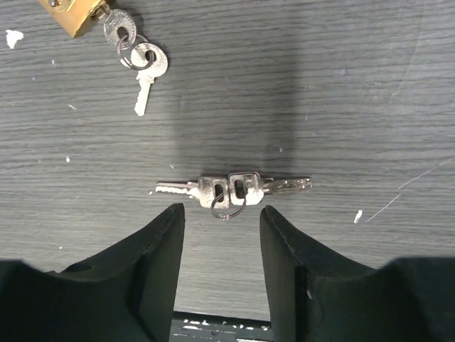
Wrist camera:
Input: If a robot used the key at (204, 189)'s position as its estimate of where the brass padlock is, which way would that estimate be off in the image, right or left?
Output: right
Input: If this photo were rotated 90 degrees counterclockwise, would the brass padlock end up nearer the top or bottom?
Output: bottom
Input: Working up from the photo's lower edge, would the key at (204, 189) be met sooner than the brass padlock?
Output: yes
